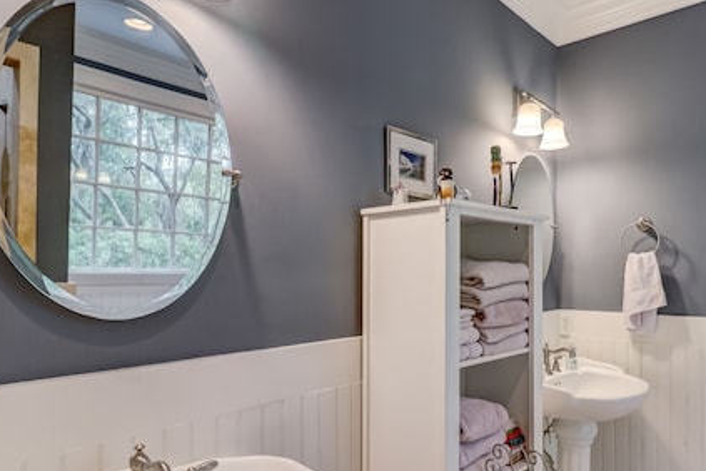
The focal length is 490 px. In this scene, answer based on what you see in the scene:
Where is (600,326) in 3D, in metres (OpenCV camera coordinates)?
(1.27, 0.47, 2.37)

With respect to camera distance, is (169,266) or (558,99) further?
(558,99)

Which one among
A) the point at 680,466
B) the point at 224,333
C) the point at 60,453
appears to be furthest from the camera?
the point at 680,466

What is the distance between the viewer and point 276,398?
4.33 ft

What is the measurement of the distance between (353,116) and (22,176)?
88cm

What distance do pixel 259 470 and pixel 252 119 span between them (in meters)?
0.88

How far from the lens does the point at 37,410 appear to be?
967 mm

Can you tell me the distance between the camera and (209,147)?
4.06 ft

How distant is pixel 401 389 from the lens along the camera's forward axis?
4.62 ft

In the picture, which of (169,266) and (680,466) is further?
(680,466)

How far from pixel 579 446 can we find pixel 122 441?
1793 mm

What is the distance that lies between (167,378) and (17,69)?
671 millimetres

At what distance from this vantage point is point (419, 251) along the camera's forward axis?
54.6 inches

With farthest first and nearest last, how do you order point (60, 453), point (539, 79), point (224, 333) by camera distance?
point (539, 79) > point (224, 333) > point (60, 453)

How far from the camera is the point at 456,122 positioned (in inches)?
77.2

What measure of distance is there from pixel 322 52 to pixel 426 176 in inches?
21.8

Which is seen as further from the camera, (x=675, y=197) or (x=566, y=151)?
(x=566, y=151)

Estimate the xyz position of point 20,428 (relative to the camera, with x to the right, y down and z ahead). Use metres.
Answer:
(-0.61, 0.36, 0.95)

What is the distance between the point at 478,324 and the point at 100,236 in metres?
1.05

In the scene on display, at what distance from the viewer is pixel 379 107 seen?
1654mm

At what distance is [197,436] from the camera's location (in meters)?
1.17

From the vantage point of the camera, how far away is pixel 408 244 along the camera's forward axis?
1.42 m

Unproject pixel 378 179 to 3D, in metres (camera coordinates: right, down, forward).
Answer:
(0.09, -0.18, 1.63)
